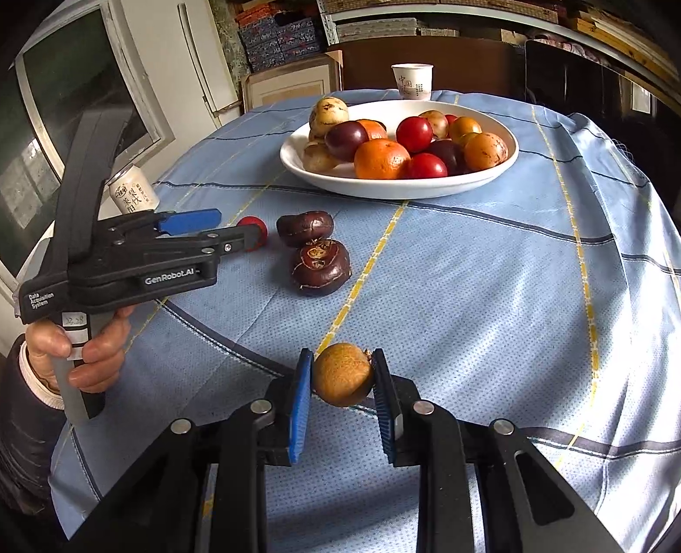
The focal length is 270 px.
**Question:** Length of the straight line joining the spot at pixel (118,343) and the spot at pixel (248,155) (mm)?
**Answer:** As the crow flies, the spot at pixel (118,343) to the spot at pixel (248,155) is 343 mm.

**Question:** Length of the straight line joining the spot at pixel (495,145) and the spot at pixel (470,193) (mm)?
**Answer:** As the crow flies, the spot at pixel (495,145) to the spot at pixel (470,193) is 55 mm.

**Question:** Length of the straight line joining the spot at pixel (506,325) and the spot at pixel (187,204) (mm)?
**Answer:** As the crow flies, the spot at pixel (506,325) to the spot at pixel (187,204) is 383 mm.

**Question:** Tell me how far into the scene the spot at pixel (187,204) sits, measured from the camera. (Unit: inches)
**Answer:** The spot at pixel (187,204) sits 12.6 in from the camera.

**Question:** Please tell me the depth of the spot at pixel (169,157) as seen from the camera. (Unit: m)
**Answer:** Looking through the camera, the spot at pixel (169,157) is about 1.114 m away.

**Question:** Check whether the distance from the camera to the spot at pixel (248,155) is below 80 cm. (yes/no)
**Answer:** yes

